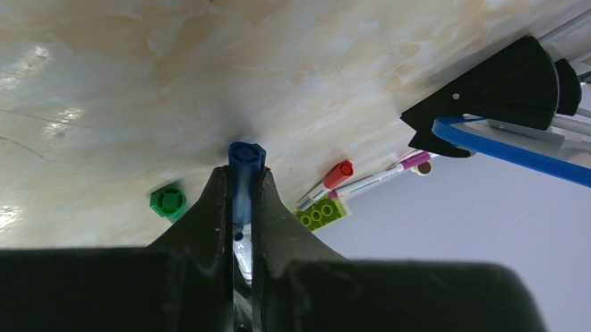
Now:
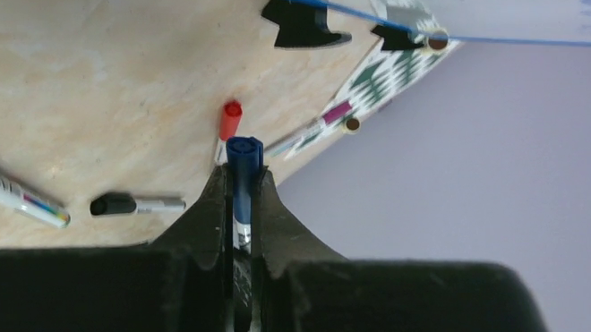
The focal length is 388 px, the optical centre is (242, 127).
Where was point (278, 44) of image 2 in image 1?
[411, 144]
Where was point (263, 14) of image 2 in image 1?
[402, 117]
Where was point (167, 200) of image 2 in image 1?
hidden
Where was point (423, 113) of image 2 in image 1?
[498, 165]
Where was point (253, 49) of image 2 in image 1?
[381, 132]
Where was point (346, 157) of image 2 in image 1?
[410, 194]
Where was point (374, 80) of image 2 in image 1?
hidden
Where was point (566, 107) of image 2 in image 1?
out of view
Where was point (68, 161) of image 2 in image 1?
hidden
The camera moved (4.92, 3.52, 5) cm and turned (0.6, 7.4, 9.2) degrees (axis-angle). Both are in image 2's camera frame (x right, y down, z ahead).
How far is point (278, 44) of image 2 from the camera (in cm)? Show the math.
In image 1: (411, 144)
Lens distortion: small
With the camera's turn undone = (411, 144) rotated by (-0.6, -7.4, -9.2) degrees = (355, 125)
Shift in y = 125 − 44 = 81 px
Pixels from centre = 125 − 127 = -2 px
Depth = (focal length × move down − pixels from centre × move ahead) ÷ shift = (388 × 3.52 − (-2) × 5) ÷ 81 = (1365.76 − (-10)) ÷ 81 = 1375.76 ÷ 81 = 17.0 cm
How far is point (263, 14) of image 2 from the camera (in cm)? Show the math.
In image 1: (402, 117)
Lens distortion: small
With the camera's turn undone = (402, 117) rotated by (-0.6, -7.4, -9.2) degrees = (343, 101)
Shift in y = 101 − 14 = 87 px
Pixels from centre = 101 − 127 = -26 px
Depth = (focal length × move down − pixels from centre × move ahead) ÷ shift = (388 × 3.52 − (-26) × 5) ÷ 87 = (1365.76 − (-130)) ÷ 87 = 1495.76 ÷ 87 = 17.2 cm
